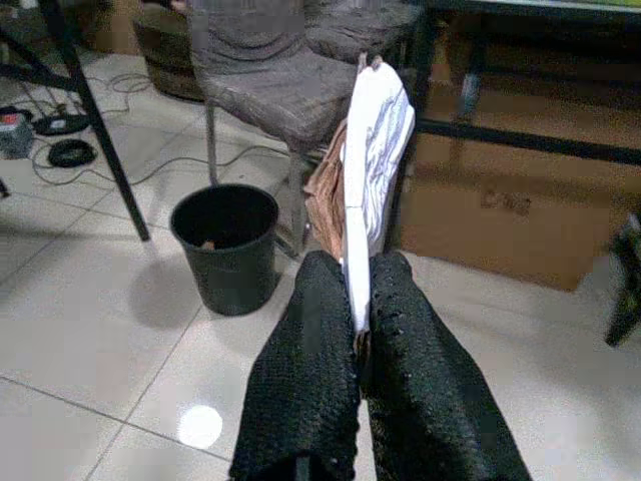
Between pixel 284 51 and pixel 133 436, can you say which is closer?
pixel 133 436

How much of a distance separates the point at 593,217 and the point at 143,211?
1.244m

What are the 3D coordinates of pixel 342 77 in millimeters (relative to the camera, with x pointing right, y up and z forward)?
(56, 419, 1087)

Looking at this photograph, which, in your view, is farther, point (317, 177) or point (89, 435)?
point (89, 435)

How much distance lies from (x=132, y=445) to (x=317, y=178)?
89.1cm

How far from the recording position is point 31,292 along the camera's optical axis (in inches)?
41.95

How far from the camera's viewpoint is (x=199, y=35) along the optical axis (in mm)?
1051

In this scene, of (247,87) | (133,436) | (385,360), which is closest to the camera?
(385,360)

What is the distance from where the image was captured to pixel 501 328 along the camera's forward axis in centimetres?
99.7

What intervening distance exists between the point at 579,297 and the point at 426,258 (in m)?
0.403

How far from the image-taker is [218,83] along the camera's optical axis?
1069 millimetres

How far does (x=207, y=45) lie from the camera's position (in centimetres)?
106.9

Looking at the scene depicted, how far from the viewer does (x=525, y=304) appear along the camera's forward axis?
1.051 metres

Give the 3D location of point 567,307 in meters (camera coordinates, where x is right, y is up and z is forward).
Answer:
(0.634, -0.186, 1.047)

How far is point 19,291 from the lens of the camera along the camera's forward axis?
42.06 inches

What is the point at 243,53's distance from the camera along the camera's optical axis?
114.5cm

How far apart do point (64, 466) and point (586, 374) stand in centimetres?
109.9

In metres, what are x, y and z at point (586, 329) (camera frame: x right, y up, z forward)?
(0.651, -0.231, 0.998)

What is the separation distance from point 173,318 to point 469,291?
2.508ft

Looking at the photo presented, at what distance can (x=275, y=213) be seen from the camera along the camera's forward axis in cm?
91.8

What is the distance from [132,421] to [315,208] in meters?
0.905

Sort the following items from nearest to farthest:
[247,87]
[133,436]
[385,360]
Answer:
[385,360] → [133,436] → [247,87]

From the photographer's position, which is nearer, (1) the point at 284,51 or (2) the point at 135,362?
(2) the point at 135,362
